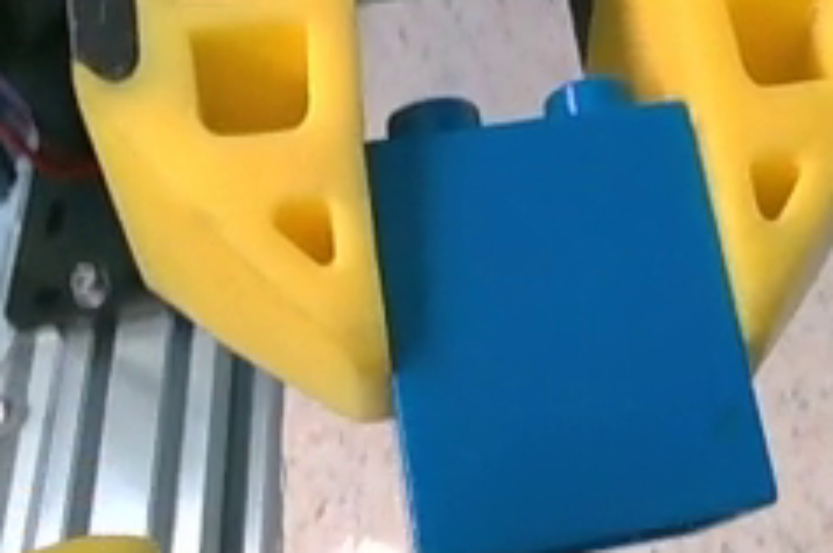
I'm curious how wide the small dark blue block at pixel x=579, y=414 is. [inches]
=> 1.2 in.
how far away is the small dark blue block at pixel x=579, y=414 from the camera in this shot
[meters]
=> 0.119 m.
